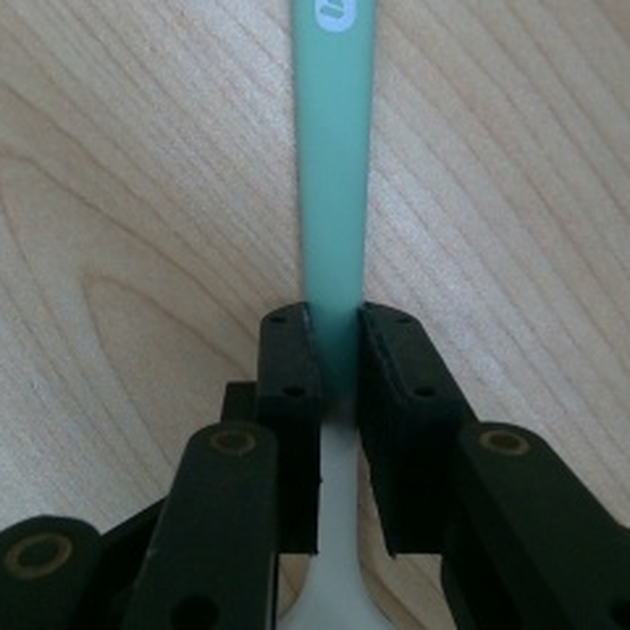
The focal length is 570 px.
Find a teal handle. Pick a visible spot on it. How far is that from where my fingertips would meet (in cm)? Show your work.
Where the fingertips would meet: at (332, 347), depth ≈ 11.2 cm
Teal handle: at (339, 261), depth ≈ 9.4 cm
Forward = object depth − fingertip depth = 9.4 − 11.2 = -1.8 cm
Right of the fingertips ≈ 0.0 cm
Down from the fingertips ≈ -1.5 cm
Distance = √(forward² + right² + down²) = √((-1.8)² + 0.0² + (-1.5)²) = 2.3 cm
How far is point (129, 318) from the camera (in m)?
0.11
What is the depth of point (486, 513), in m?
0.06
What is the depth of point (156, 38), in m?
0.10
